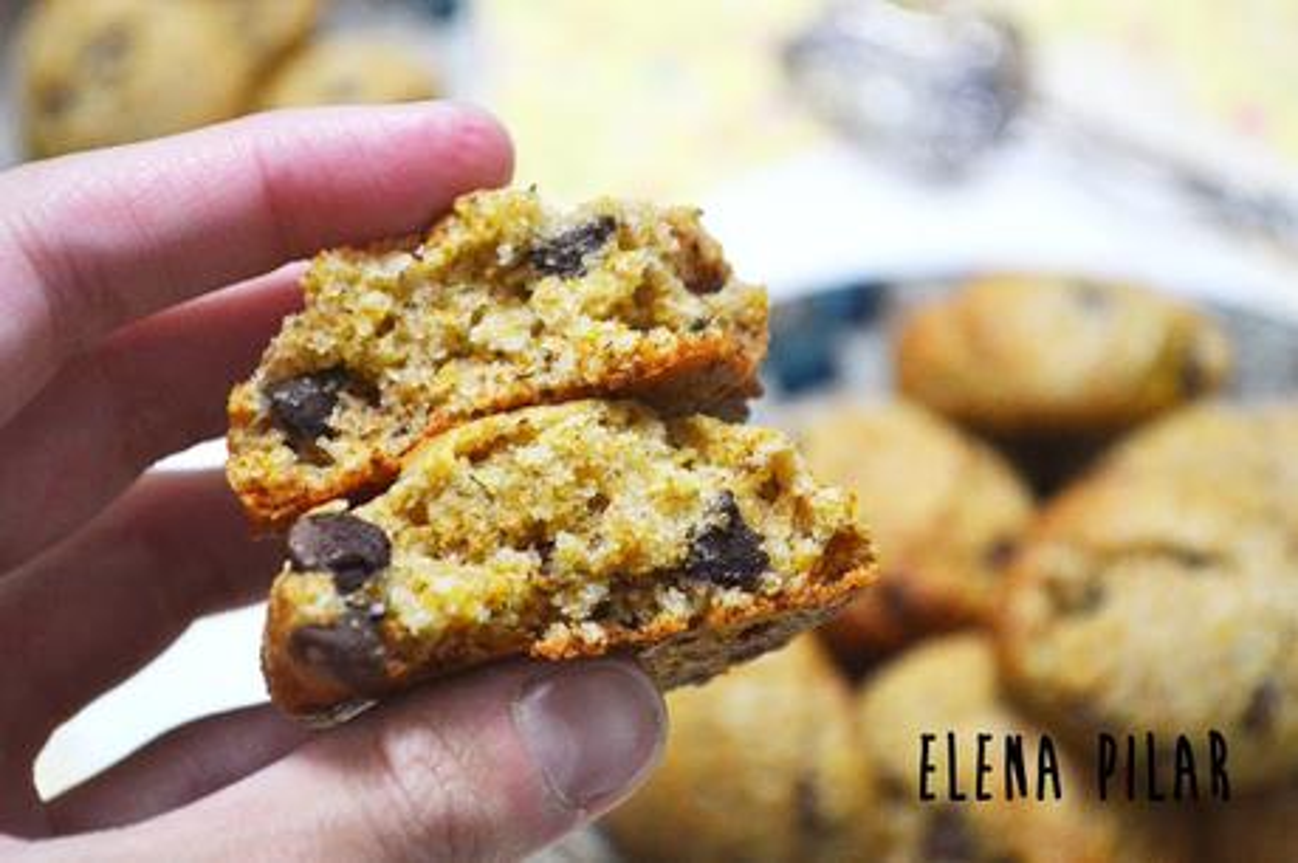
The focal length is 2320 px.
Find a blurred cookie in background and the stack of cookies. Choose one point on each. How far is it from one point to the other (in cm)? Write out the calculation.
Blurred cookie in background: at (1056, 356), depth: about 36.7 cm
Stack of cookies: at (529, 461), depth: about 22.3 cm
Difference across the image: about 7.7 cm
Depth difference = 36.7 - 22.3 = 14.4 cm
Total distance = sqrt(difference across the image^2 + depth difference^2) = sqrt(7.7^2 + 14.4^2) = 16.3 cm
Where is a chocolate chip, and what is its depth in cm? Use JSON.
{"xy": [340, 548], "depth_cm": 21.3}
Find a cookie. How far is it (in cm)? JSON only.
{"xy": [562, 554], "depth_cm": 22.2}
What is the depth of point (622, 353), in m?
0.224
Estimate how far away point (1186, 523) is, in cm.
33.4
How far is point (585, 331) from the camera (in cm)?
22.7
